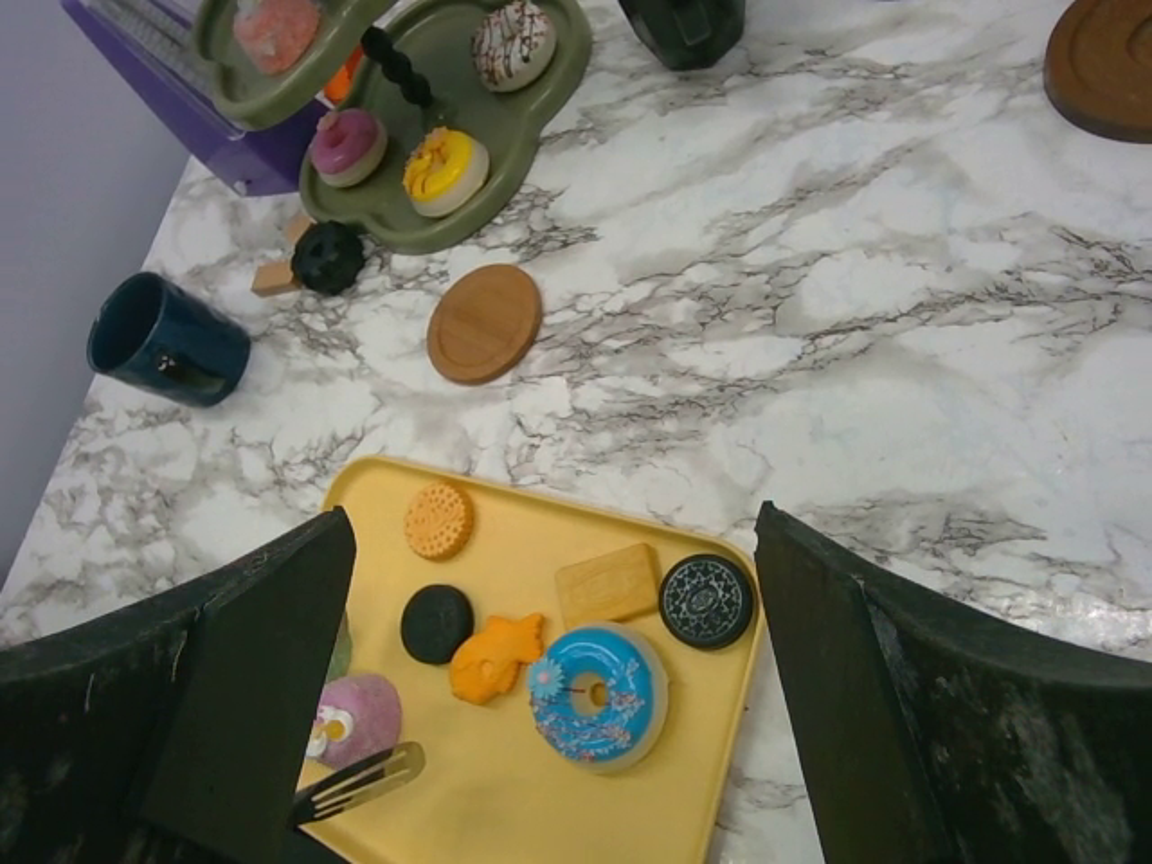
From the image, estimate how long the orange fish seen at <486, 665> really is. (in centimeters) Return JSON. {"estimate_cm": 6.3}
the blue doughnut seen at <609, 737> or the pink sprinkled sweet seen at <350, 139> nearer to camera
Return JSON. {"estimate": "blue doughnut"}
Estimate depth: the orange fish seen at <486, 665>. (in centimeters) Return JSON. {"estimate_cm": 38.2}
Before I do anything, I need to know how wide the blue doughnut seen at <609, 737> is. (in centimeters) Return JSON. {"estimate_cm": 6.5}
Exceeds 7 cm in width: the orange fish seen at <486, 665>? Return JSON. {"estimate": false}
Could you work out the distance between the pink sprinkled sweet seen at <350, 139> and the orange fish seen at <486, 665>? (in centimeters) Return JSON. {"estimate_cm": 45.0}
